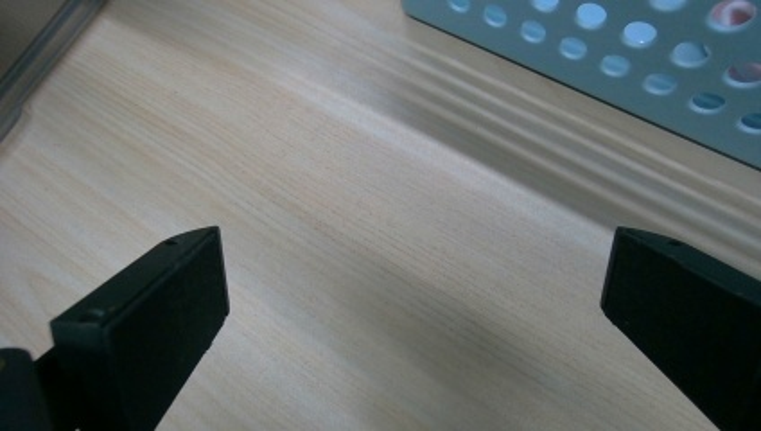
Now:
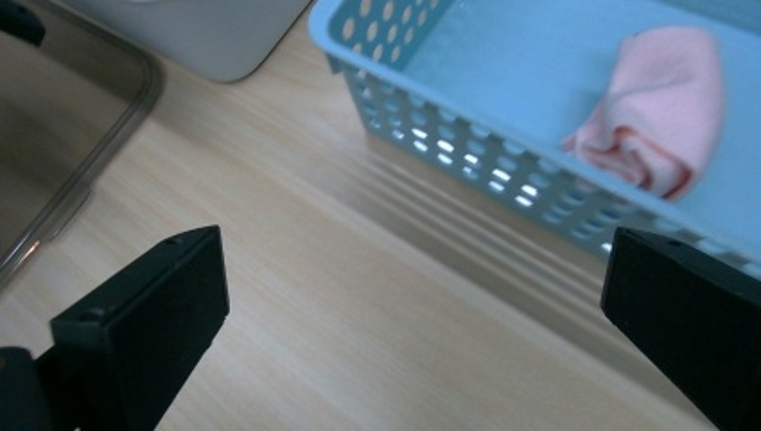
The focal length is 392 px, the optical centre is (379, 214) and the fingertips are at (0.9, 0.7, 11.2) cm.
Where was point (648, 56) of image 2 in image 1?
out of view
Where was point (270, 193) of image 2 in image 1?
[274, 103]
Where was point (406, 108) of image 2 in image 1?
out of view
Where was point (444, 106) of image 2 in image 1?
out of view
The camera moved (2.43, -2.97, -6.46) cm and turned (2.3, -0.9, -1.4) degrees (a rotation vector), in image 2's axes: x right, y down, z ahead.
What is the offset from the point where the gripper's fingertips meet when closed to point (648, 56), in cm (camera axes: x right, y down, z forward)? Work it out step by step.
Same point in image 1: out of view, so can't triangulate
Depth by eye ≈ 18.3 cm
Right of the camera ≈ 12.7 cm
Down from the camera ≈ -7.5 cm
From the fingertips = (right, down, depth) − fingertips = (12.7, -7.5, 18.3) − (0.9, 0.7, 11.2) = (11.8, -8.2, 7.1) cm
Would the fingertips close on that exact spot? no
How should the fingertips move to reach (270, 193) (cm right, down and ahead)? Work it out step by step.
Same point in image 1: (274, 103)
Lens distortion: small
Corrected for the turn = (274, 103) rotated by (-2.3, 0.9, 1.4) degrees = (284, 118)
Shift in y = 118 − 193 = -75 px
Pixels from centre = 118 − 214 = -96 px
Depth = (focal length × move down − pixels from centre × move ahead) ÷ shift = (392 × (-2.97) − (-96) × (-6.46)) ÷ (-75) = (-1164.24 − 620.16) ÷ (-75) = -1784.4 ÷ (-75) = 23.8 cm
Right of the camera = (x − centre x) × depth ÷ focal length = (270 − 379) × 23.8 ÷ 392 = -6.6 cm
Down from the camera = (y − centre y) × depth ÷ focal length = (193 − 214) × 23.8 ÷ 392 = -1.3 cm
From the fingertips = (right, down, depth) − fingertips = (-6.6, -1.3, 23.8) − (0.9, 0.7, 11.2) = (-7.5, -2.0, 12.6) cm
Would the fingertips close on that exact spot? no
